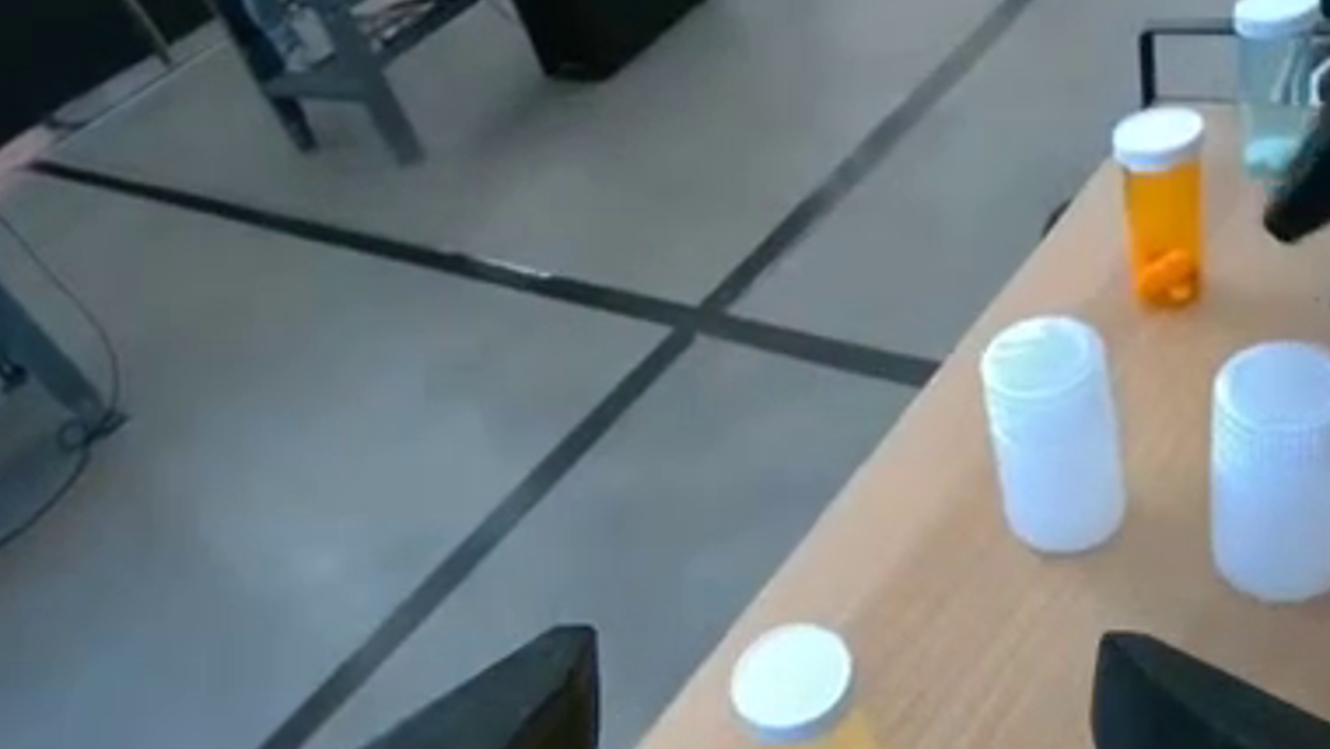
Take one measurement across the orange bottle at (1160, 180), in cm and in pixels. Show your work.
Real size ≈ 6.6 cm
Opposite edges: (1160, 106), (1160, 306)
Apparent size = 306 − 106 = 200 px
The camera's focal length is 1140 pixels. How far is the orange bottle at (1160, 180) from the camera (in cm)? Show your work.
Distance = focal length × real size ÷ apparent size = 1140 × 6.6 ÷ 200 = 37.6 cm
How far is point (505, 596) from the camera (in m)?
1.896
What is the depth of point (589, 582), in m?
1.865
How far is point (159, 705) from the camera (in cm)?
195.9
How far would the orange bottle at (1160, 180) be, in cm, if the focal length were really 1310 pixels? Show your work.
Distance = focal length × real size ÷ apparent size = 1310 × 6.6 ÷ 200 = 43.2 cm
